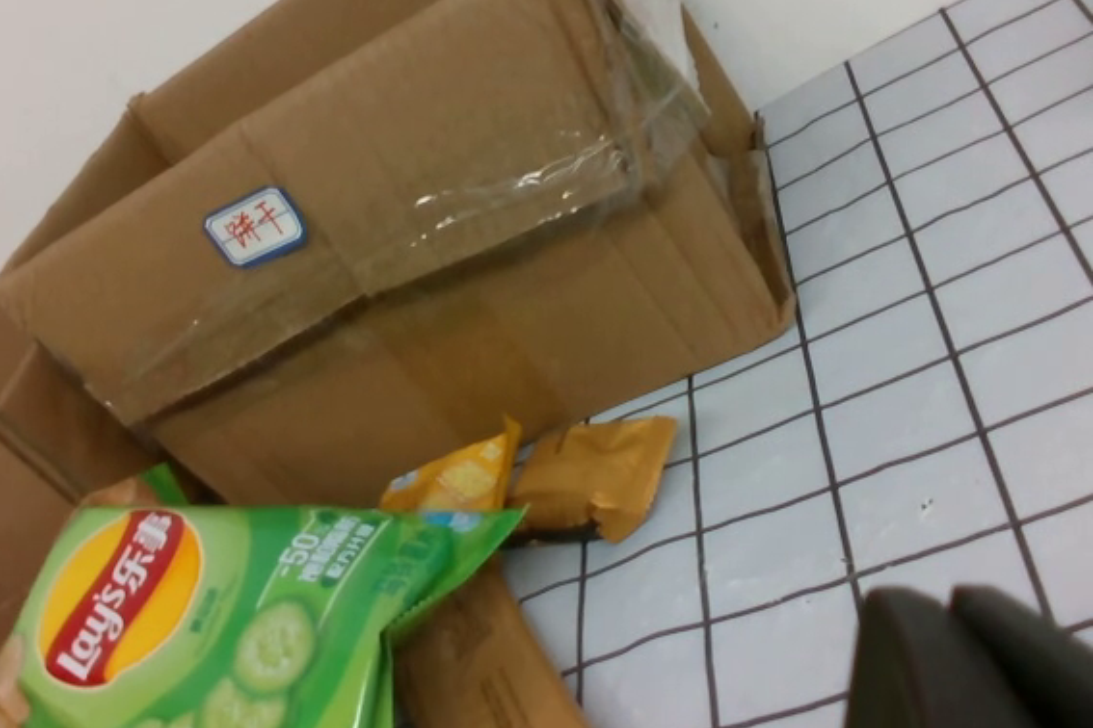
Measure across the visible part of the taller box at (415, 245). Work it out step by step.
Actual span ~ 30.7 cm
Edges: (153, 433), (700, 42)
Span in the image = sqrt((700 - 153)**2 + (433 - 42)**2) = 672 px
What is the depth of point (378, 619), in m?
0.353
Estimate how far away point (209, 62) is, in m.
0.580
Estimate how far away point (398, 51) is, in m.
0.376
